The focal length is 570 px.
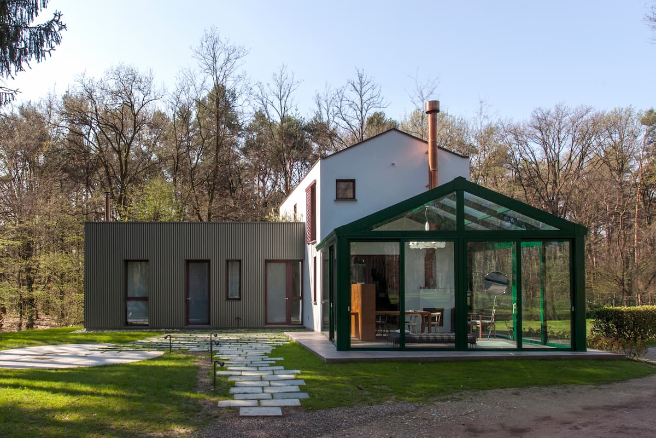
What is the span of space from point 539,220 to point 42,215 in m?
20.1

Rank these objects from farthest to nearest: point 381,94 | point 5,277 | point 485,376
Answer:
point 381,94 → point 5,277 → point 485,376

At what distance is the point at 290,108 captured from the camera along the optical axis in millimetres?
29281

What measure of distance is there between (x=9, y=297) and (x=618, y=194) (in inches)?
1005

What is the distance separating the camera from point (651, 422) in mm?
6332

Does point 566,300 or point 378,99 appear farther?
point 378,99

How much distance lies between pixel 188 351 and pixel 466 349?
5.56 m

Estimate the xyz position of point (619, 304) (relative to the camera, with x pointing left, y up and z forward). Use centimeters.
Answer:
(-1007, -294, 1980)

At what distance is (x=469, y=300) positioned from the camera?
1108 centimetres

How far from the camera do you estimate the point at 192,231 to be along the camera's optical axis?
1780cm

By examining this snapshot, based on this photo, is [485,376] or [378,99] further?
[378,99]

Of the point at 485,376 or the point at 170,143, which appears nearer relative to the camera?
the point at 485,376

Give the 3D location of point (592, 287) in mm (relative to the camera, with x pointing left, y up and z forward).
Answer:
(-9072, -2331, 19609)

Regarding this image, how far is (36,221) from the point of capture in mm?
23000

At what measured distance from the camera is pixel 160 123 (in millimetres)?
26859

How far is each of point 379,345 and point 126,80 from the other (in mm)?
19737

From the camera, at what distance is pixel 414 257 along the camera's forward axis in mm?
11219

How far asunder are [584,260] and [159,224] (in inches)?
480

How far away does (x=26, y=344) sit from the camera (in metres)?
13.3

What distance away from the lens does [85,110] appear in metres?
25.0

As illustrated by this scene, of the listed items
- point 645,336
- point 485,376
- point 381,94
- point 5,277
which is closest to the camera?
point 485,376

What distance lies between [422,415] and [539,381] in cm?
283

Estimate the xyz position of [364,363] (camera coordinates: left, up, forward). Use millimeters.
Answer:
(-632, -2504, 9953)
